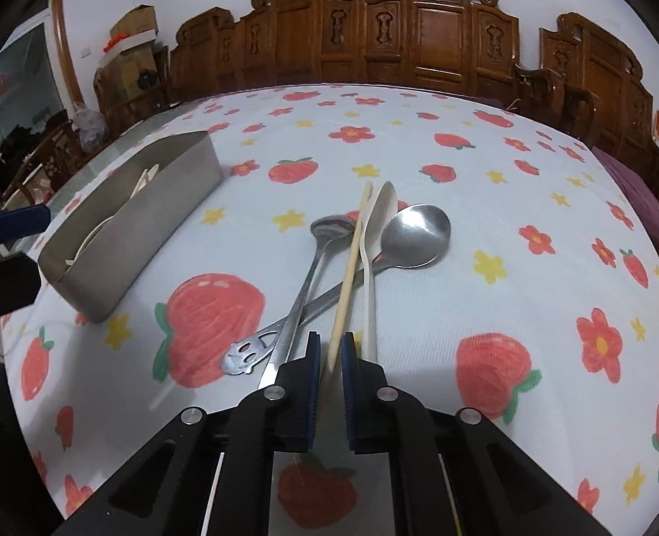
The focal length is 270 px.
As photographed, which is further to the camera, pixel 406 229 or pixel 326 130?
pixel 326 130

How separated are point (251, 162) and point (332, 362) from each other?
243mm

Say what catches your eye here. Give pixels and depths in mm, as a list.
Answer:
- small steel spoon (329,228): 181 mm
- white spoon (377,226): 170 mm
- steel tray (129,243): 166 mm
- large steel spoon (416,235): 152 mm
- pale chopstick (351,261): 157 mm

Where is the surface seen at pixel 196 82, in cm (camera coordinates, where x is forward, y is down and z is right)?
(129.0, -123.5, -87.9)

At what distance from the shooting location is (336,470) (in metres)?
0.09

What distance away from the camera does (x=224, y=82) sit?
1.24m

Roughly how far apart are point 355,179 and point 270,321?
5.85 inches

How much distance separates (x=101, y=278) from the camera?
0.14 meters

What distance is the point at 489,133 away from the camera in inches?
12.14

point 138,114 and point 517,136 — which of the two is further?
point 138,114

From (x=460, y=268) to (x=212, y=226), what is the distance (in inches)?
7.57

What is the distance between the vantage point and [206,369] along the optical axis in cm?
12.8

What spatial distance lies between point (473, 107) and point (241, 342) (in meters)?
0.55

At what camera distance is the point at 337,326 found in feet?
0.44

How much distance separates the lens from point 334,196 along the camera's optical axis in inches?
8.51

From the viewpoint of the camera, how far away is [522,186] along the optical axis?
215 millimetres

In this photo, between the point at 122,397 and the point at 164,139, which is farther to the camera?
the point at 164,139

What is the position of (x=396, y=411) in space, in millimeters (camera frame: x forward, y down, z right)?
(67, 41, 19)
